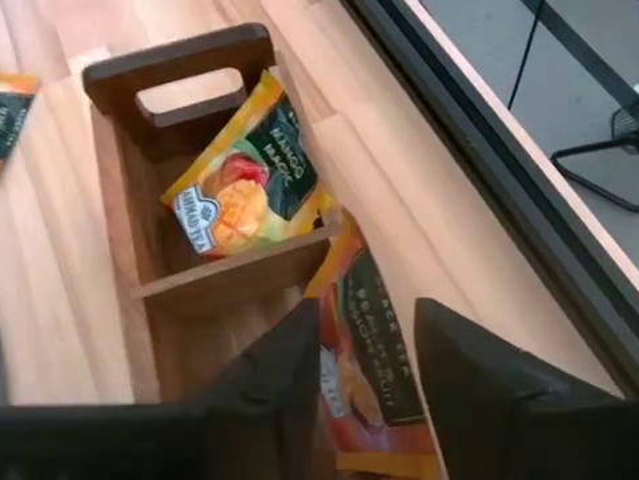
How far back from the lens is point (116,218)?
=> 149 millimetres
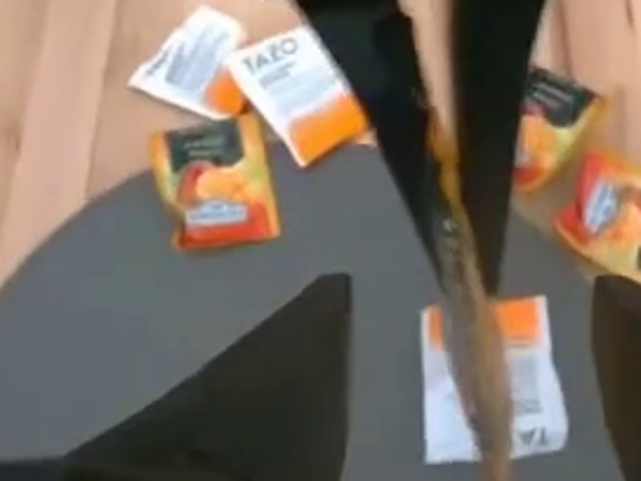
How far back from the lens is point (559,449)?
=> 365 millimetres
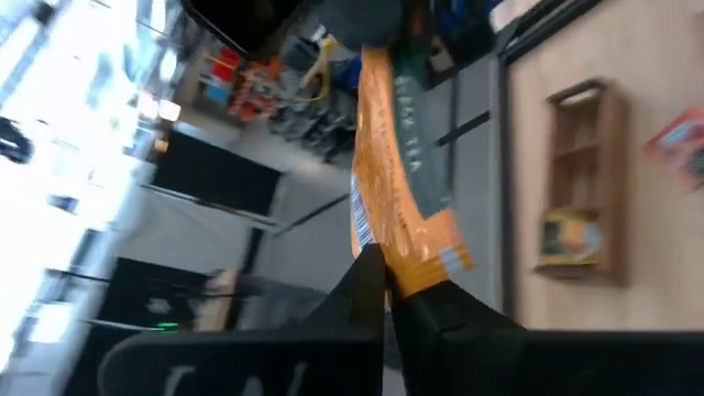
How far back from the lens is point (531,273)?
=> 484 millimetres
